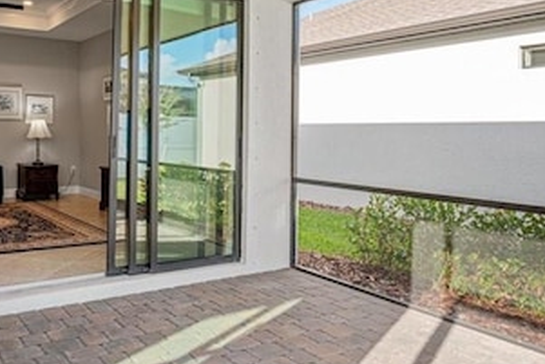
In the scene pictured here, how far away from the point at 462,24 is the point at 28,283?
3778mm

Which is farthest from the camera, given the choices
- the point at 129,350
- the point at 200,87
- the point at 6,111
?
the point at 6,111

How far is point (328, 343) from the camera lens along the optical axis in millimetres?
3349

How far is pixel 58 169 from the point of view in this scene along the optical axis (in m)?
8.74

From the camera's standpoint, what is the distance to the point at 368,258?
4596 millimetres

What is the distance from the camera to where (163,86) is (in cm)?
419

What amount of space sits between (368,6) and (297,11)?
637mm

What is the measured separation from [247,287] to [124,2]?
2.49 meters

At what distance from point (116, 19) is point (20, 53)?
5.49m

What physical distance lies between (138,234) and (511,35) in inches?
119

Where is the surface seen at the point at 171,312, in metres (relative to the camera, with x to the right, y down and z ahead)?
(-0.72, 0.89, 3.65)

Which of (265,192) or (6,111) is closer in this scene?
(265,192)

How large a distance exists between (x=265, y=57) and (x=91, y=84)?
16.8ft

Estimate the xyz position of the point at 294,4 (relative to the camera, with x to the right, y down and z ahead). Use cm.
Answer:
(18, -166, 487)

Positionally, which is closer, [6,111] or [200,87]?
[200,87]

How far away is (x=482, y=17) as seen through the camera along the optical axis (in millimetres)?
4042

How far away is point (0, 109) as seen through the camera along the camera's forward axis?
26.5 feet

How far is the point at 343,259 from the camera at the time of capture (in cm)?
481

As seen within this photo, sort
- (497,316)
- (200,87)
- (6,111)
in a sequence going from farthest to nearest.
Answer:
(6,111) → (200,87) → (497,316)

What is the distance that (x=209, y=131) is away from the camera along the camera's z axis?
460 centimetres

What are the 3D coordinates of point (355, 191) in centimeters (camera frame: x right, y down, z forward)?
(65, 6, 464)

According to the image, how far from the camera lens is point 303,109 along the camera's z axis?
16.5 feet

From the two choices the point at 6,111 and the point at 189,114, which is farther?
the point at 6,111
